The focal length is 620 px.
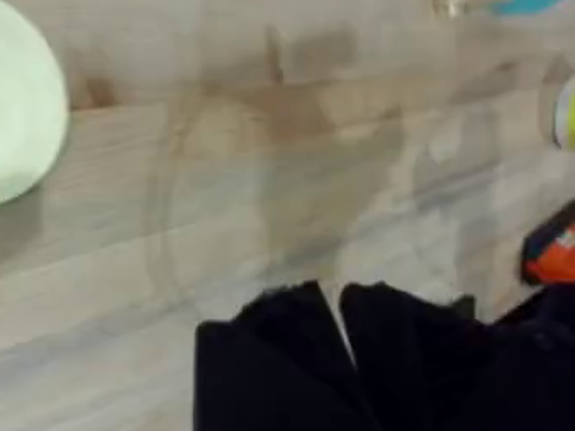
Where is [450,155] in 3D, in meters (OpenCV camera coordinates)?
(0.183, -0.068, 0.750)

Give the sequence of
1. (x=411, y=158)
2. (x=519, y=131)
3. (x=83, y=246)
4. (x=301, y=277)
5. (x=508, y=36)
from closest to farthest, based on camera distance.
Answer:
(x=83, y=246) < (x=301, y=277) < (x=411, y=158) < (x=508, y=36) < (x=519, y=131)

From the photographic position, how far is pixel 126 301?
0.423 m

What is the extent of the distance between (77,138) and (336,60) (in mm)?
271

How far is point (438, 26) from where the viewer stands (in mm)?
687

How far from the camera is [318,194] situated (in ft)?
1.881

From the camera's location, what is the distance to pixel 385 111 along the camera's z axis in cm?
63.6

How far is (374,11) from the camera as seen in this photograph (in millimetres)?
597

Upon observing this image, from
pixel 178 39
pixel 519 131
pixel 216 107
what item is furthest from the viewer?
pixel 519 131

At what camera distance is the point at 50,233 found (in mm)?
371

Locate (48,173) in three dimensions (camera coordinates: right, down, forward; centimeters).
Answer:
(-14.7, -2.6, 36.5)

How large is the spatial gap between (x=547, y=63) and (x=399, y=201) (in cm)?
37.4

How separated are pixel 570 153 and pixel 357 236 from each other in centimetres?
55.5

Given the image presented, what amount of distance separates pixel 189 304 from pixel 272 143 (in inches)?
5.91

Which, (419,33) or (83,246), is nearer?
(83,246)

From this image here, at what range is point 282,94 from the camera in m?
0.518

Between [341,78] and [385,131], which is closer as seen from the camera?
[341,78]

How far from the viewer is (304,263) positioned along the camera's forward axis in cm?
57.3

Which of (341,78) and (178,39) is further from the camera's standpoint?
(341,78)

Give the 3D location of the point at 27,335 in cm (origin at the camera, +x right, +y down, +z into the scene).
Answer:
(-16.3, 7.5, 36.8)

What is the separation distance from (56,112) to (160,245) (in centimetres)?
12.7

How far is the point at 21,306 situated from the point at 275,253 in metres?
0.236

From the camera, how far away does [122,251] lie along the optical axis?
0.415 metres
